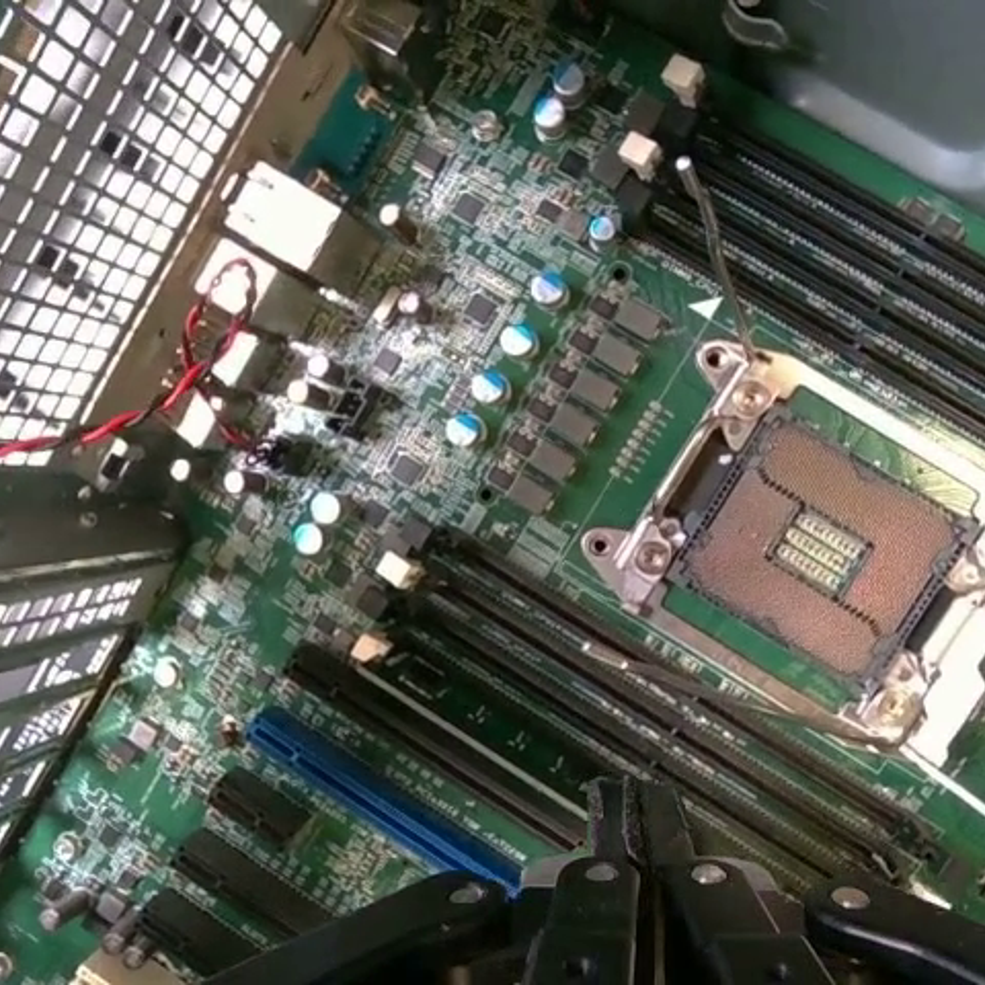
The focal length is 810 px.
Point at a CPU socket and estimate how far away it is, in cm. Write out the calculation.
Location: (828, 561)
Edges: (746, 689), (903, 422)
Apparent size = sqrt((903 - 746)^2 + (689 - 422)^2) = 310 px
True size ≈ 7.8 cm
Distance = focal length * true size / apparent size = 810 * 7.8 / 310 = 20.4 cm
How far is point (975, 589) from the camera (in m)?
0.197
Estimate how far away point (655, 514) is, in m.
0.204
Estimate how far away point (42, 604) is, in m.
0.174
